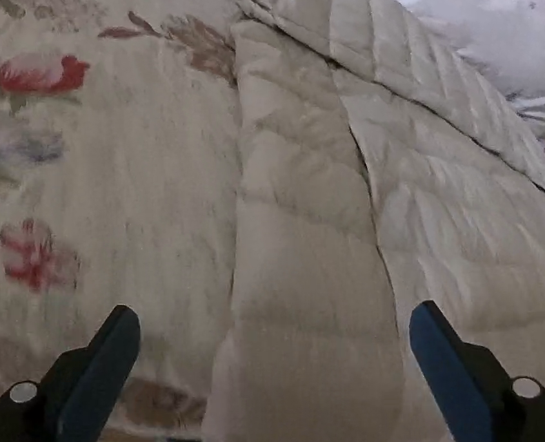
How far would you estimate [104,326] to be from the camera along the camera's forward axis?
0.296 feet

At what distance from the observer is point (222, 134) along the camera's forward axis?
0.174m

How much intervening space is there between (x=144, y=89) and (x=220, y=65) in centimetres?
6.0

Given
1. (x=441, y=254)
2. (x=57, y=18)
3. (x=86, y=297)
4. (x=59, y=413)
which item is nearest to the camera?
(x=59, y=413)

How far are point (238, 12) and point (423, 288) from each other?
22.2 cm

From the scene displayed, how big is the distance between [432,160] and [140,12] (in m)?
0.210

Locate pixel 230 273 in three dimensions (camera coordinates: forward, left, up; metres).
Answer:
(0.133, 0.014, -0.018)

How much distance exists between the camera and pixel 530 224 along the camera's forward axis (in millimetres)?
292

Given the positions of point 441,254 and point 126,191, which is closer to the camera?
point 126,191

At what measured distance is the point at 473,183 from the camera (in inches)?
10.76

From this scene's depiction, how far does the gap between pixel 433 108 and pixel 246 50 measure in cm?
18.0

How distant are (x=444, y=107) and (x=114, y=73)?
0.890ft

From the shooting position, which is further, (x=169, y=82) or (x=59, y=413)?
(x=169, y=82)

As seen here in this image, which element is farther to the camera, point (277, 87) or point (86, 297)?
point (277, 87)

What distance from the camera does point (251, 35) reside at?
233 mm

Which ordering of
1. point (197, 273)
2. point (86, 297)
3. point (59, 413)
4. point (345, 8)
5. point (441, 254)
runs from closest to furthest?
point (59, 413) → point (86, 297) → point (197, 273) → point (441, 254) → point (345, 8)

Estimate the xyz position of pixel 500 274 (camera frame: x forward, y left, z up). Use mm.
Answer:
(218, -141, -35)

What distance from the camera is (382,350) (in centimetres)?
14.3

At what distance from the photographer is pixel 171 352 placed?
0.355ft

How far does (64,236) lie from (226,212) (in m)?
0.061

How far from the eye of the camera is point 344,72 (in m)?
0.270

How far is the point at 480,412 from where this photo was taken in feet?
0.221

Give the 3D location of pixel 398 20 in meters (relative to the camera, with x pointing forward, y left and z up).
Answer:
(0.339, -0.123, 0.193)
